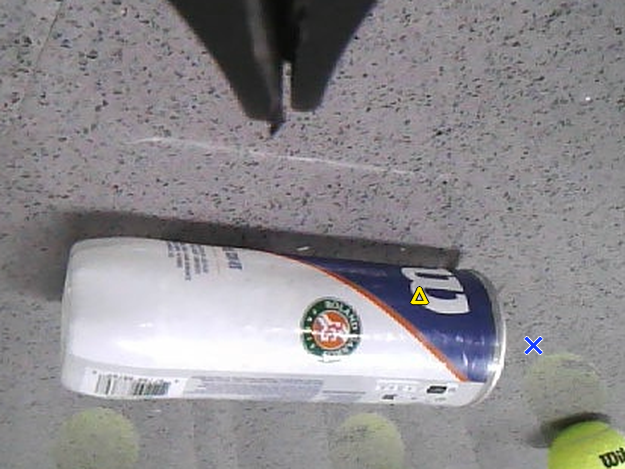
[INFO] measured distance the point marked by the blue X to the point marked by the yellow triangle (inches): 6.4
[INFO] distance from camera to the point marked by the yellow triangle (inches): 14.5
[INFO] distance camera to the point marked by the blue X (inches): 19.4
